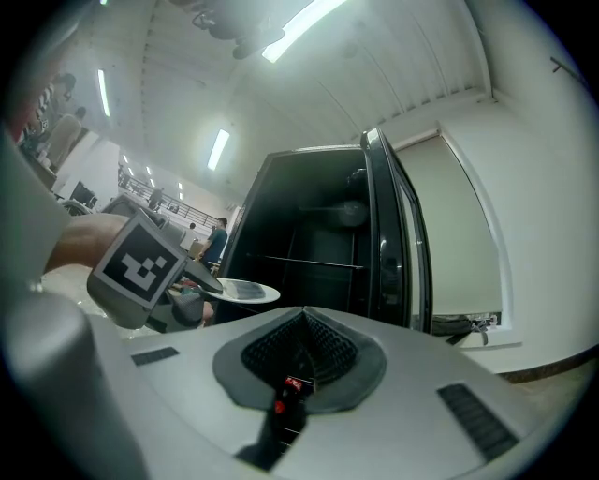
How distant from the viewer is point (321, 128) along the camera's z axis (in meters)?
1.87

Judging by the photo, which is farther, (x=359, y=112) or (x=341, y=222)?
(x=359, y=112)

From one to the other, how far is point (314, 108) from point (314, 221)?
6.412 feet

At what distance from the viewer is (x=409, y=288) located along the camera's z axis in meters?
0.16

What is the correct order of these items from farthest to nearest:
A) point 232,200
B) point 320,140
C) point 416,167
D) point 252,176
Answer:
point 232,200 → point 252,176 → point 320,140 → point 416,167

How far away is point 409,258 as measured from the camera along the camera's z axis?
0.581 feet

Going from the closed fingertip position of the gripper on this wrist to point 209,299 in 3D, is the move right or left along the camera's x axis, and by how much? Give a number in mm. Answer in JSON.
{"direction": "left", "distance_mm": 133}

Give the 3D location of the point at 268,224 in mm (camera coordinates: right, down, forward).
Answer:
(-113, -43, 470)

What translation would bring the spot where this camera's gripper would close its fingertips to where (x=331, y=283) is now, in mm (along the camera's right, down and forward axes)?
(123, 126, 423)

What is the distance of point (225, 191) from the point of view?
3.62 m

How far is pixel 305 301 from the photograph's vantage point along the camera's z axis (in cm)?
52.6

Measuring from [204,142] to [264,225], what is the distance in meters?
3.14

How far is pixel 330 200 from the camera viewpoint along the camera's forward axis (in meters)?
0.61

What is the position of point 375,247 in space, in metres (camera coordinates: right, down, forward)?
(0.139, 0.018, 0.249)

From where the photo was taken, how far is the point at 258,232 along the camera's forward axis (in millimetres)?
425

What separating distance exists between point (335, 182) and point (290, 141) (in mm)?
2197

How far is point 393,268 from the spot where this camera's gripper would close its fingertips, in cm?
16.4

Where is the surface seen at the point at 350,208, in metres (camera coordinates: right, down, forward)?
(0.181, -0.106, 0.508)

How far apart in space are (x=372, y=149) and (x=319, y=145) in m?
2.27

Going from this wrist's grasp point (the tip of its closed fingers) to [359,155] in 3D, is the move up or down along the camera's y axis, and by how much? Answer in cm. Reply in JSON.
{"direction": "up", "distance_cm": 30.8}

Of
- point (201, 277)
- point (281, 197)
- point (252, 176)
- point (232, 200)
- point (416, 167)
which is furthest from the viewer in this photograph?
point (232, 200)

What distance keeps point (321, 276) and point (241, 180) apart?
3.50 metres

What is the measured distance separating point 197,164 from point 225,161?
0.82 meters

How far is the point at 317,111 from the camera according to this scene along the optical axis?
63.40 inches

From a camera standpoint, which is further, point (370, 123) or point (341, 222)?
point (370, 123)

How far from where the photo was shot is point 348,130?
1.81 meters

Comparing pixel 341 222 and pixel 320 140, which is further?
pixel 320 140
